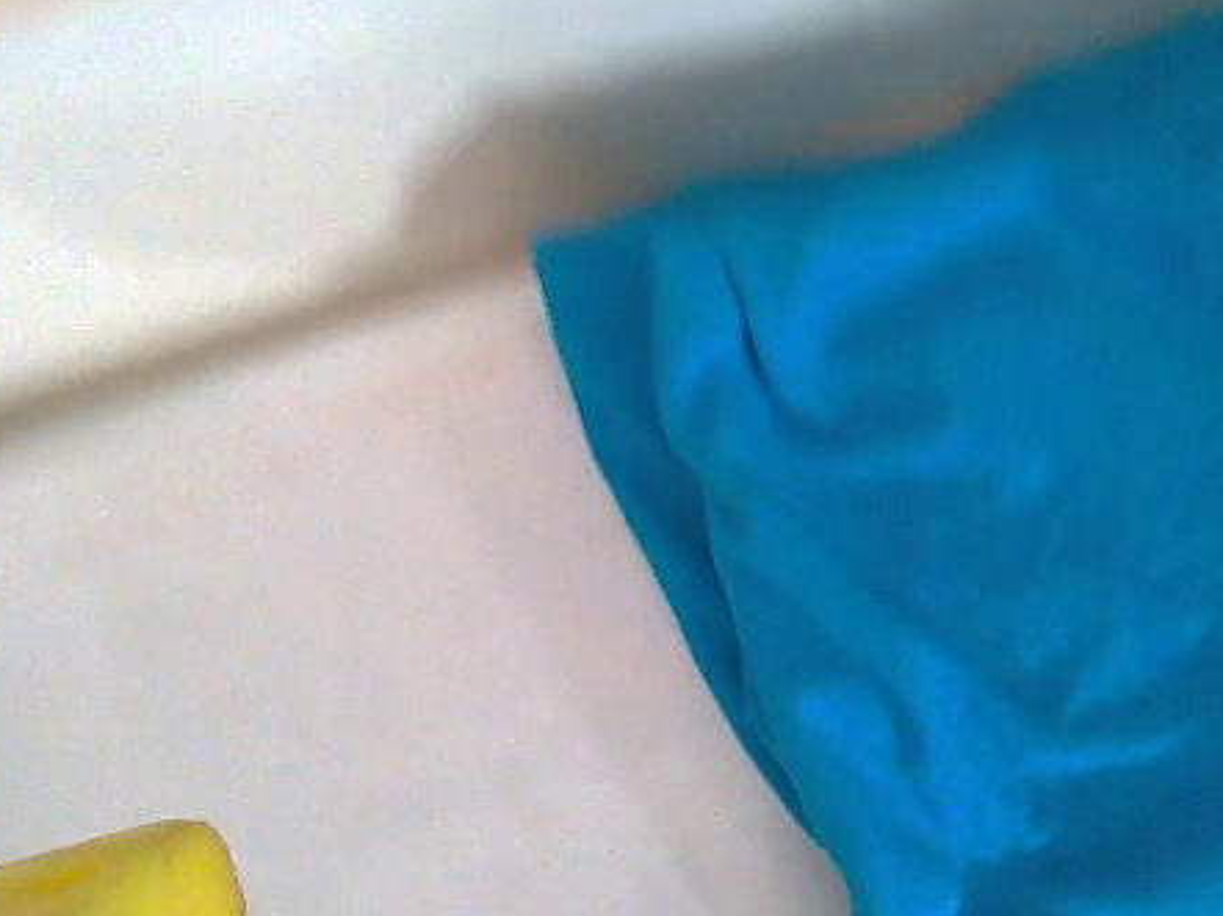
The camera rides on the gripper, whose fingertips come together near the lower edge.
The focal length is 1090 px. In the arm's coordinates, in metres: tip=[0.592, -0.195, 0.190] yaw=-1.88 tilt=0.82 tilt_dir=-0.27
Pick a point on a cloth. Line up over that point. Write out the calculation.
Cloth: at (1124, 474)
Going straight down, the gripper lands at: (805, 884)
Offset right in the picture ≈ 0.076 m
Offset up in the picture ≈ 0.087 m
Picture right, in the arm's axes = (cos(yaw), sin(yaw)) = (cos(-1.88), sin(-1.88)) = (-0.304, -0.953)
Picture up, in the arm's axes = (-sin(yaw), cos(yaw)) = (0.953, -0.304)
Move = offset right · picture right + offset up · picture up = 0.076 · (-0.304, -0.953) + 0.087 · (0.953, -0.304) = (0.060, -0.099) m
Target = tip + move = (0.592, -0.195) + (0.060, -0.099) = (0.652, -0.294) m
Length of the move = √(0.060² + (-0.099)²) = 0.116 m
Already lined up (within 0.02 m)? 0.116 ≥ 0.02, so no
